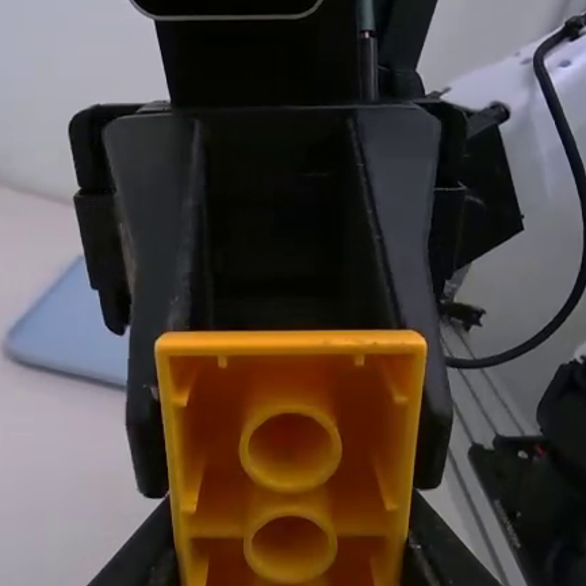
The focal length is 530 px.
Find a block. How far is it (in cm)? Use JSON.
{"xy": [290, 398], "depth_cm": 6.6}
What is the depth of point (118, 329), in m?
0.159
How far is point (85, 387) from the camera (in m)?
0.501
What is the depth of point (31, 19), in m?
0.723
